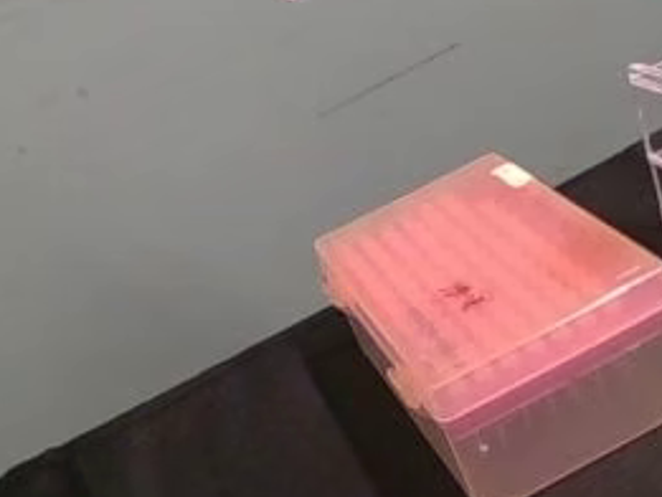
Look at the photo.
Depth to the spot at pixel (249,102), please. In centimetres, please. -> 69.8 centimetres
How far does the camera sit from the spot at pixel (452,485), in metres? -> 0.339 metres
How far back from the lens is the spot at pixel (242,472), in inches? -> 14.9 inches
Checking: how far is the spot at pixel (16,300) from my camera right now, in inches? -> 27.3 inches
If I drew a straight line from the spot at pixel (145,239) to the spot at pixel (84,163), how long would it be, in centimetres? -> 7.3 centimetres
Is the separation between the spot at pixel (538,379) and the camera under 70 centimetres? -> yes
